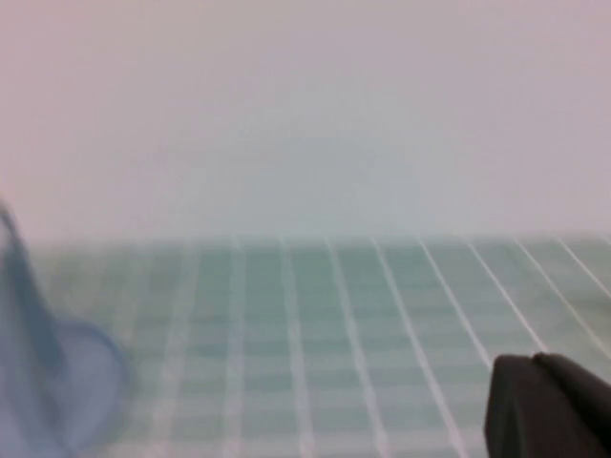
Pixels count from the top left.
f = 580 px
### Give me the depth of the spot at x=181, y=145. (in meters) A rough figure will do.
0.50 meters

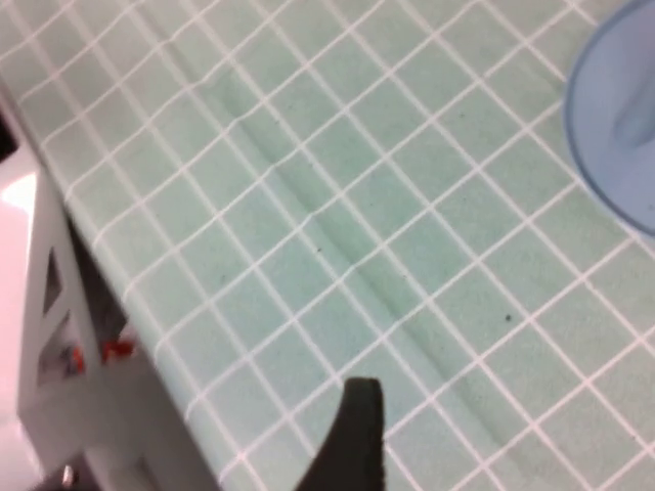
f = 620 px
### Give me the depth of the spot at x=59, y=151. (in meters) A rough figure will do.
0.49 meters

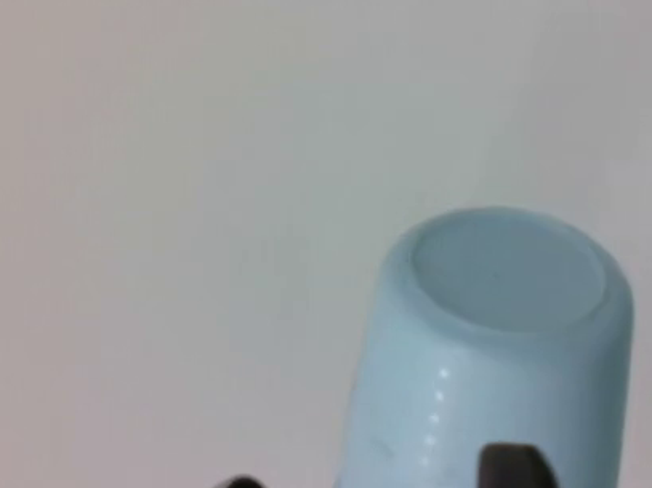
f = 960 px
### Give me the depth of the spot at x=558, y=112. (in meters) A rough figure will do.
0.50 meters

